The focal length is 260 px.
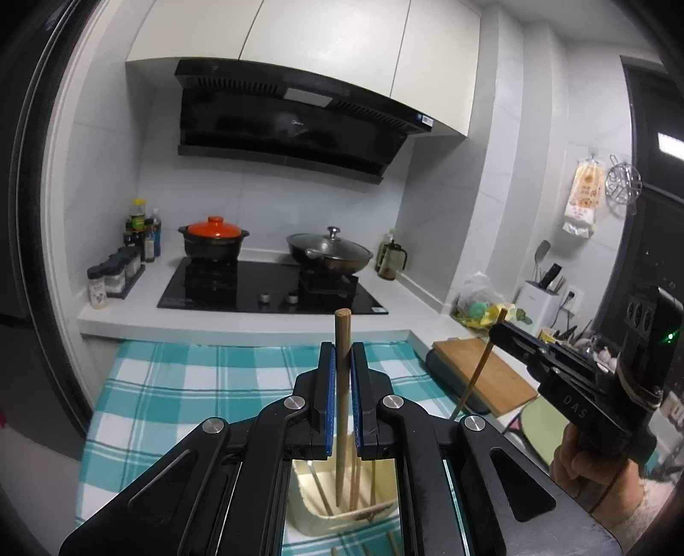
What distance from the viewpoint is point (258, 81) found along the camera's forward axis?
1.918ft

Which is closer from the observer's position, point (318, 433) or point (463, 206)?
point (318, 433)

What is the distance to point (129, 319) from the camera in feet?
1.73

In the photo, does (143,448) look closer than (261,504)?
No

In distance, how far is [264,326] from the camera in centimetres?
68.4

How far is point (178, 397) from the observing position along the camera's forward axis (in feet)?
1.45

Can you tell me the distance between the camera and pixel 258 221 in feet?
3.62

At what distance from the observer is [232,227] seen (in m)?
0.83

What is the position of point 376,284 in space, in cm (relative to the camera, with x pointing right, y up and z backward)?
(16.3, -0.5, -117.0)

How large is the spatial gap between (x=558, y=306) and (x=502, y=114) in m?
0.79

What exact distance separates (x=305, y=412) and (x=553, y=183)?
3.899 feet

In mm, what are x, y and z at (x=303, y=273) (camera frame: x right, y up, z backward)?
(-144, 41, -1037)

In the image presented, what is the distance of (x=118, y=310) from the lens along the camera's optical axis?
541 mm

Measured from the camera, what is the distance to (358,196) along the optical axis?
1214 mm

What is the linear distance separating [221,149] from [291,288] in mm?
603

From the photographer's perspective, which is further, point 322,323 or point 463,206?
point 463,206

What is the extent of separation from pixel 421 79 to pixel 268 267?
96.2 cm
